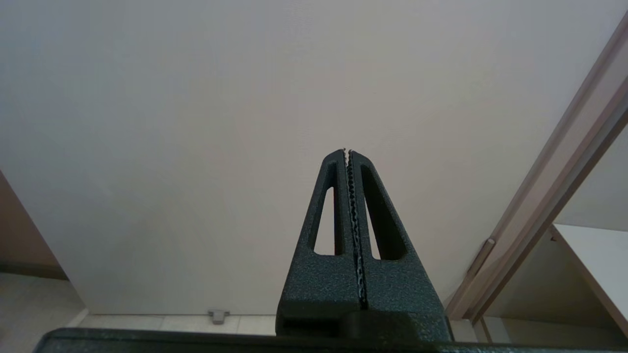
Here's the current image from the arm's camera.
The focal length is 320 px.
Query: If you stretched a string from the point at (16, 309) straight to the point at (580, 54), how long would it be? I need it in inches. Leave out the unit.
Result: 50.5
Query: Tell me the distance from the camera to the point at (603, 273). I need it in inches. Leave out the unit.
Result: 20.6
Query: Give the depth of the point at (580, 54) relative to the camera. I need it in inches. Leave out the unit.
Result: 17.1
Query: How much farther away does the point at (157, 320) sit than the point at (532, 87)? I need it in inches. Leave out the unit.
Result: 13.2
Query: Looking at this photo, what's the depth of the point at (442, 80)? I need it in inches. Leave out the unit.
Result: 17.9
